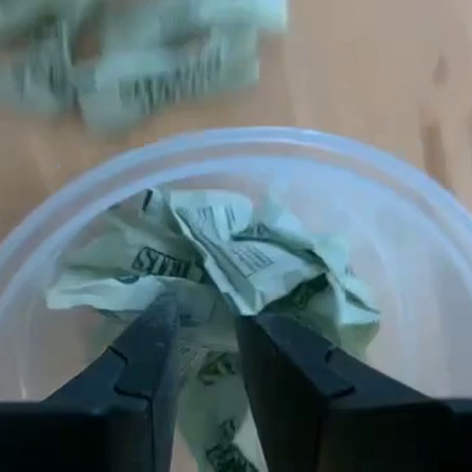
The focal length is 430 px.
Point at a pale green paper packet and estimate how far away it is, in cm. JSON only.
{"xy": [131, 83], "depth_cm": 13.1}
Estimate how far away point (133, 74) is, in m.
0.129
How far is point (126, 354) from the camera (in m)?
0.073
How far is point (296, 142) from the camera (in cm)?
15.0
